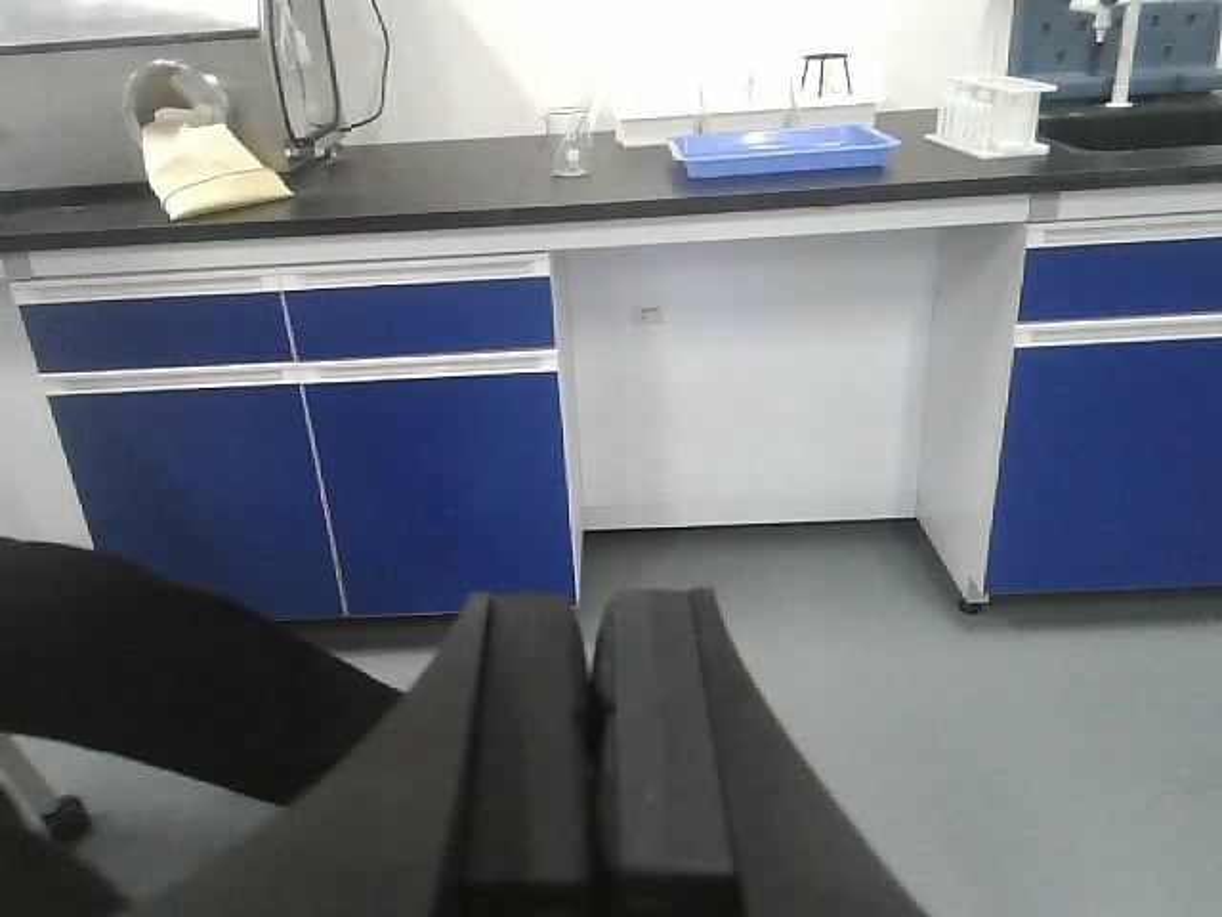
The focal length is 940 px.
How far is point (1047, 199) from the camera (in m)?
1.261
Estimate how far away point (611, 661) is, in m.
0.095
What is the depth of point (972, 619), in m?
1.586
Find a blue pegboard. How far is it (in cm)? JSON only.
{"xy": [1054, 48], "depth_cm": 180.2}
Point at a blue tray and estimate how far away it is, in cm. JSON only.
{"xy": [739, 157], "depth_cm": 134.6}
